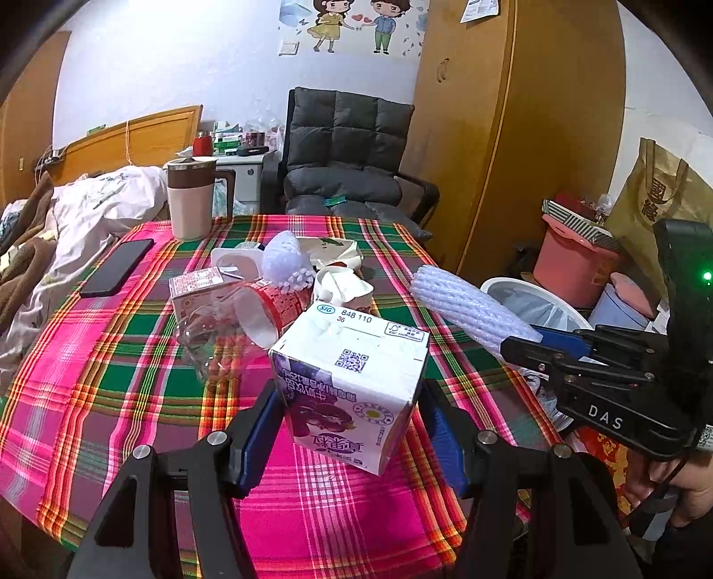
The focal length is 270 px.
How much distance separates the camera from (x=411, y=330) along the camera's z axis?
0.103m

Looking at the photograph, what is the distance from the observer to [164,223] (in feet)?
1.433

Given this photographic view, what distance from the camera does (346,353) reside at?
93 millimetres

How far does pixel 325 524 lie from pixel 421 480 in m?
0.071

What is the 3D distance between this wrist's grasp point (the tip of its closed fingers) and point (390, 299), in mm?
210

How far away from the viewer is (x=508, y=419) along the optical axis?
204 mm

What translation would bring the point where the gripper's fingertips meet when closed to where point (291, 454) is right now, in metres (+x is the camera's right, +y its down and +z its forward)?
(-0.041, 0.061, 0.032)

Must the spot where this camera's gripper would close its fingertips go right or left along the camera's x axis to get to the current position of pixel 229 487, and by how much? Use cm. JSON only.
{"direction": "left", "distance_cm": 3.5}

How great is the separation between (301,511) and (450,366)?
18.8cm

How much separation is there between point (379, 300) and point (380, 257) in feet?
0.398

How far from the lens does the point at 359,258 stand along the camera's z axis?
1.137 feet

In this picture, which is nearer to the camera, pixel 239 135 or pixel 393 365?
pixel 393 365

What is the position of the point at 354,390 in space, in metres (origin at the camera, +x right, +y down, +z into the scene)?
(0.000, 0.026, 0.087)

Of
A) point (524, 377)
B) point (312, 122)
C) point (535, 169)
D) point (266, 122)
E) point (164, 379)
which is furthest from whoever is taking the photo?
point (266, 122)

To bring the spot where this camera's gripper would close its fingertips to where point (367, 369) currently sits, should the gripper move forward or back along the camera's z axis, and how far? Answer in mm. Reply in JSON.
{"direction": "back", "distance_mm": 41}

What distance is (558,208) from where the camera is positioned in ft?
1.817

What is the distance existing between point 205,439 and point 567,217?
2.662 feet

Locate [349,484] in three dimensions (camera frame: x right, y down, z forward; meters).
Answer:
(-0.003, 0.111, 0.151)

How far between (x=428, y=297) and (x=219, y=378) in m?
0.176

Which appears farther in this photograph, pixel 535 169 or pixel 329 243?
pixel 535 169

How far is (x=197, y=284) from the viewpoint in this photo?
0.214 m

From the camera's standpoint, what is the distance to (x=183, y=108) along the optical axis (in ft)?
2.839

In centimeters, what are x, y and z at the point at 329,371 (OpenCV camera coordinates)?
(-0.8, 2.0, 8.8)

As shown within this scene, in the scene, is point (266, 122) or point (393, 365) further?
point (266, 122)

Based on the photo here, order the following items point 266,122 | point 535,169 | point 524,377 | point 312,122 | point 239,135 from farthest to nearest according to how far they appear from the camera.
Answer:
point 266,122
point 239,135
point 312,122
point 535,169
point 524,377

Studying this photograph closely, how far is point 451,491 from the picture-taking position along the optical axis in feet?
0.494

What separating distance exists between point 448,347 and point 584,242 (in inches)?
21.65
